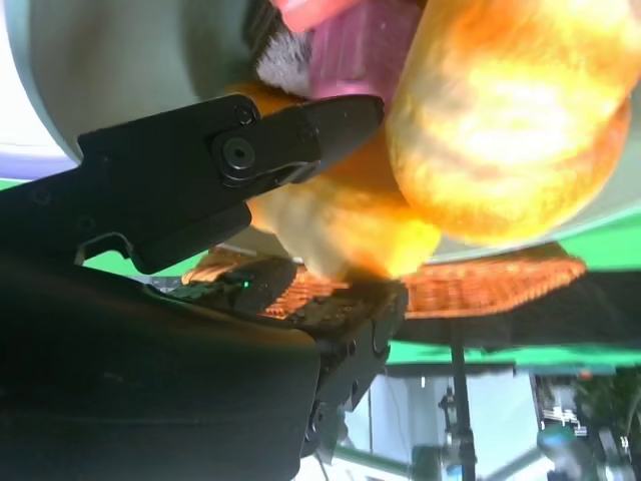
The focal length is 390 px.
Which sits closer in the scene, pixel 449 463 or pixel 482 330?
pixel 482 330

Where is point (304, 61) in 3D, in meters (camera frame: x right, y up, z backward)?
(-0.007, 0.065, -0.142)

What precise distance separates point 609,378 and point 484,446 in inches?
69.59

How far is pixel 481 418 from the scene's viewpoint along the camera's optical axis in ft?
5.08

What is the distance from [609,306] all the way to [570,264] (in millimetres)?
654

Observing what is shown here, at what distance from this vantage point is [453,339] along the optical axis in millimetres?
755

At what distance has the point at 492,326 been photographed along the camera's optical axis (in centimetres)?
77.2

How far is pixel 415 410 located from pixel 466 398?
786 millimetres

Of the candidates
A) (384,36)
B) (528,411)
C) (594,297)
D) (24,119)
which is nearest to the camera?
(384,36)

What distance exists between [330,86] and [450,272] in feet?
0.51

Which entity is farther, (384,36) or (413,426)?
(413,426)

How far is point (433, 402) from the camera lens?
136.4 centimetres

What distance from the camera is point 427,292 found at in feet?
1.35

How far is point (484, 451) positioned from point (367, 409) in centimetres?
48.0

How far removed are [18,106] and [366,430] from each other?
66.70 inches

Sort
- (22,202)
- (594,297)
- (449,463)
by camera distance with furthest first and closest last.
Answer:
(449,463) > (594,297) > (22,202)

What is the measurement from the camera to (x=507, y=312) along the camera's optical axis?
0.78 m

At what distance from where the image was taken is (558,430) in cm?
121.0

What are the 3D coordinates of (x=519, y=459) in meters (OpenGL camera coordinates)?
(0.643, -0.726, -1.271)

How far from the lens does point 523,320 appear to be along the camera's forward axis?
769 millimetres

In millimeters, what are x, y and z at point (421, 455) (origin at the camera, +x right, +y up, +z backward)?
(309, -690, -1235)

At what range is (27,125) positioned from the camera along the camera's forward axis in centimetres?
23.7
